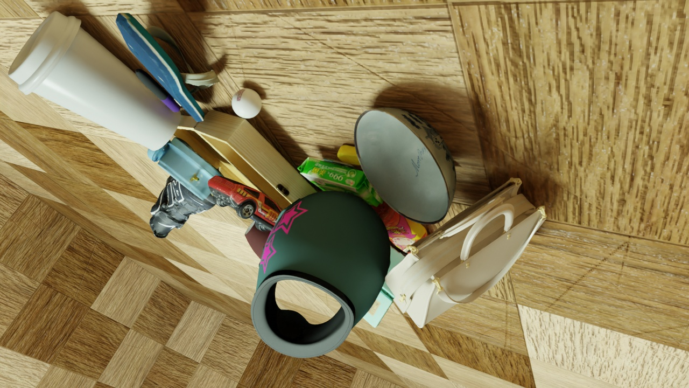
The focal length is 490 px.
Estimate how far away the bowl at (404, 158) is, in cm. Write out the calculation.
Edge pixels: (370, 109), (443, 219)
Actual span parallel to the image plane ~ 15.3 cm
Span in the image = sqrt((443 - 370)**2 + (219 - 109)**2) = 132 px
Distance = focal length * actual span / span in the image = 490 * 15.3 / 132 = 56.8 cm
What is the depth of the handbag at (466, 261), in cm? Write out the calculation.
Edge pixels: (396, 306), (543, 207)
Actual span parallel to the image plane ~ 20.9 cm
Span in the image = sqrt((543 - 396)**2 + (306 - 207)**2) = 177 px
Distance = focal length * actual span / span in the image = 490 * 20.9 / 177 = 57.9 cm
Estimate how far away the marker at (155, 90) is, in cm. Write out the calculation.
Edge pixels: (136, 69), (179, 111)
Actual span parallel to the image plane ~ 8.9 cm
Span in the image = sqrt((179 - 136)**2 + (111 - 69)**2) = 60 px
Distance = focal length * actual span / span in the image = 490 * 8.9 / 60 = 72.7 cm
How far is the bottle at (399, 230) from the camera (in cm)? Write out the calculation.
Edge pixels: (383, 202), (414, 242)
Actual span parallel to the image plane ~ 8.3 cm
Span in the image = sqrt((414 - 383)**2 + (242 - 202)**2) = 51 px
Distance = focal length * actual span / span in the image = 490 * 8.3 / 51 = 79.7 cm
